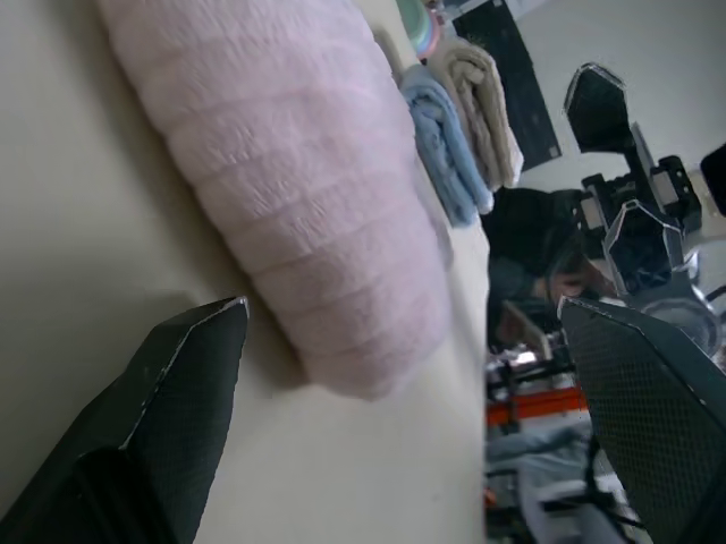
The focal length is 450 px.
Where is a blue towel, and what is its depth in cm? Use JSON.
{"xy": [444, 141], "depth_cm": 43.3}
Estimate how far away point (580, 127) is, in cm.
24.2
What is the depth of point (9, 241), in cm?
6.7
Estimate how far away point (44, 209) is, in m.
0.073
